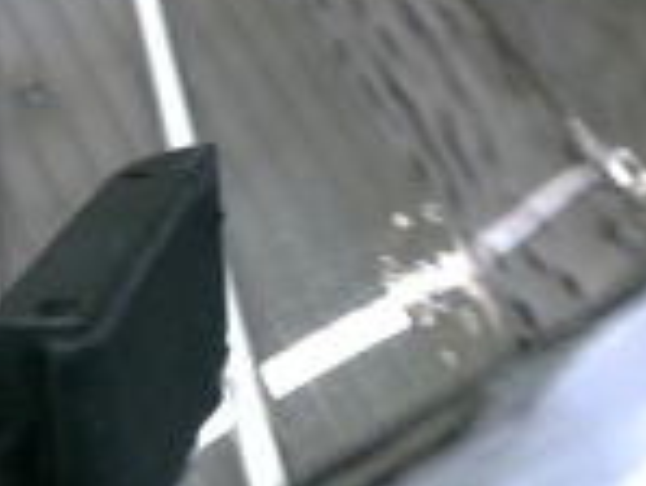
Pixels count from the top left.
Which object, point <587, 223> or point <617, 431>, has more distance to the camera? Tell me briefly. It would be point <617, 431>.
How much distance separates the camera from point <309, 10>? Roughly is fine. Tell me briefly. Close to 251 mm.
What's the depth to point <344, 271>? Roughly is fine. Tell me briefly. 227 mm from the camera.
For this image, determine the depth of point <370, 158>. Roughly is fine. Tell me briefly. 240 mm or so.
